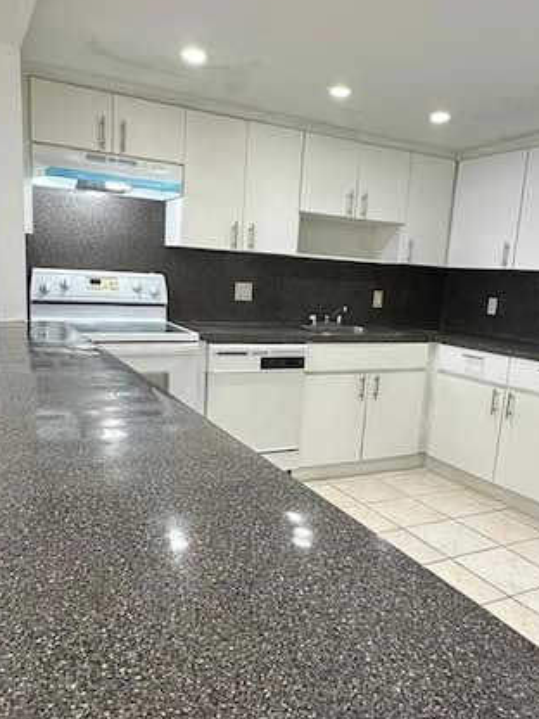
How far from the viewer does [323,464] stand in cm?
373

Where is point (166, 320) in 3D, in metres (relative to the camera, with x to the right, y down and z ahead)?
(-0.63, -0.23, 3.72)

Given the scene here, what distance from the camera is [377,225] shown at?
171 inches

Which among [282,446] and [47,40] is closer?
[47,40]

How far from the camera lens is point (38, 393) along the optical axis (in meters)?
1.32

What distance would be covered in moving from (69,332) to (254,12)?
55.6 inches

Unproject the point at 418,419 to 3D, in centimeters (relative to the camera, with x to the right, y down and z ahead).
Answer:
(103, 42, 402)

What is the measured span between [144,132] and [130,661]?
3254 mm

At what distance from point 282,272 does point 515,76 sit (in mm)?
1837

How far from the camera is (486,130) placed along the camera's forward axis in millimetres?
3745

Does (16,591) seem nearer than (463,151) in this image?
Yes

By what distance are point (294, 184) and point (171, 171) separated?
2.69 ft

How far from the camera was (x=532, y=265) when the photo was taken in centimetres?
373

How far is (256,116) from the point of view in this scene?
143 inches

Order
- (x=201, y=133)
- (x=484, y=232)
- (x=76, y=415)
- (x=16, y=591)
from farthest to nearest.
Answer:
(x=484, y=232)
(x=201, y=133)
(x=76, y=415)
(x=16, y=591)

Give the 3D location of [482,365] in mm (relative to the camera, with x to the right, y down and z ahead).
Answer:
(1321, 48, 3640)

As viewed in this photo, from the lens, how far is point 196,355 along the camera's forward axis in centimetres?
327

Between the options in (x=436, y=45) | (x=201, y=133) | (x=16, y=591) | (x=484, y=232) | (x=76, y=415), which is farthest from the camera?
(x=484, y=232)

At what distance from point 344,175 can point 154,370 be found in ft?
6.07

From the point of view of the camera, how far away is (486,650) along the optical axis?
0.50 metres

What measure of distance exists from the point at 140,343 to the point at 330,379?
1.20m

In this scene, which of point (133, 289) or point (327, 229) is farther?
point (327, 229)

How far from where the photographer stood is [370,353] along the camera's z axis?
375 cm
